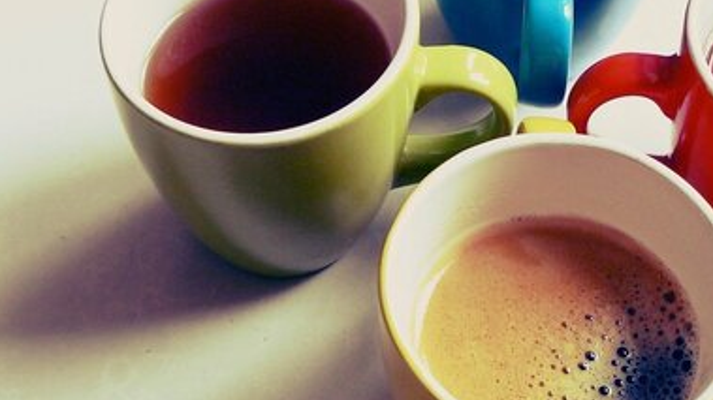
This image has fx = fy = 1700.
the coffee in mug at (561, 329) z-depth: 0.43m
